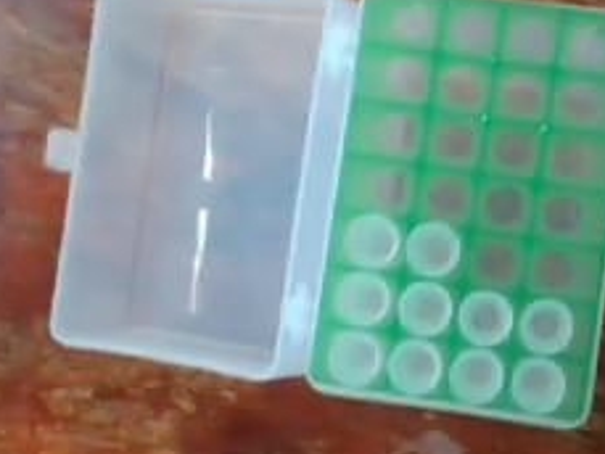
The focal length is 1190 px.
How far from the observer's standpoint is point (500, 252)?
34.7cm

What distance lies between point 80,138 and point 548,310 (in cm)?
17.0

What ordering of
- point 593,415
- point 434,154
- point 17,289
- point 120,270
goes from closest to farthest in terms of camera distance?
point 434,154 < point 120,270 < point 593,415 < point 17,289

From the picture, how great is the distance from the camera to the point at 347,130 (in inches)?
14.06

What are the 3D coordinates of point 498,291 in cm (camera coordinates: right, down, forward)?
(5.7, 1.9, 34.5)

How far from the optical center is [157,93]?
447mm

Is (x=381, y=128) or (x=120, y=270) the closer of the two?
(x=381, y=128)

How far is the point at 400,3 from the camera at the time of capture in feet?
1.175

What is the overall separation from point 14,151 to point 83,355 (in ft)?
0.289

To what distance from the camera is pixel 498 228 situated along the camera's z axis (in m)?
0.348

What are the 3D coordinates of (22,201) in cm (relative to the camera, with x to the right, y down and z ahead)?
(-11.4, -1.0, 51.2)

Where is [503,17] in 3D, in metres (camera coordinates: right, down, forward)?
(0.059, -0.062, 0.353)

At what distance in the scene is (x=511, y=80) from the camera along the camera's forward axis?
1.152 ft

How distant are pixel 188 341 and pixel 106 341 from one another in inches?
1.12

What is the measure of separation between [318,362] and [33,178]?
0.674ft

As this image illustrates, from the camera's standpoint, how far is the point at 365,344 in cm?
34.6

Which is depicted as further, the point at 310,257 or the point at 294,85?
the point at 294,85

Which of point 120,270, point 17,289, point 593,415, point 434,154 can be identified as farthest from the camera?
point 17,289

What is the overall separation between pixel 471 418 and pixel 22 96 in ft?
0.744

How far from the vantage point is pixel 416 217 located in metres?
0.351

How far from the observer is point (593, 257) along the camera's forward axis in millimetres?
345

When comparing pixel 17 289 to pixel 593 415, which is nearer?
pixel 593 415

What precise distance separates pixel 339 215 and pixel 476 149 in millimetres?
45
